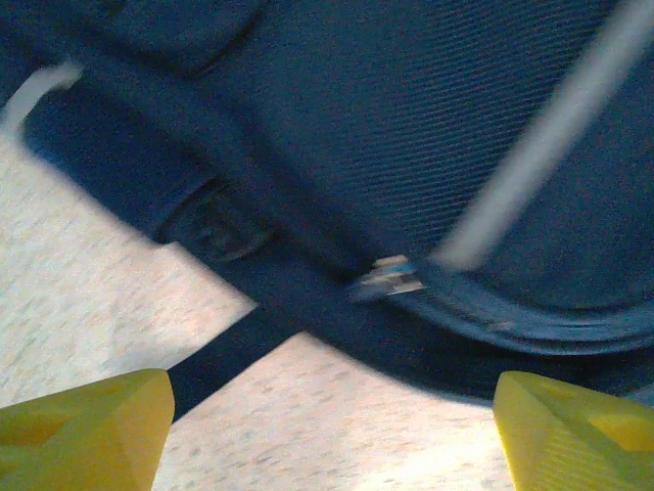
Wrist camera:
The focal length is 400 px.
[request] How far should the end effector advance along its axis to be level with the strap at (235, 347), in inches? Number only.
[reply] 4
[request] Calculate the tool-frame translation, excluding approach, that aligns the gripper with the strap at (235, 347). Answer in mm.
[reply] left: 53 and down: 76
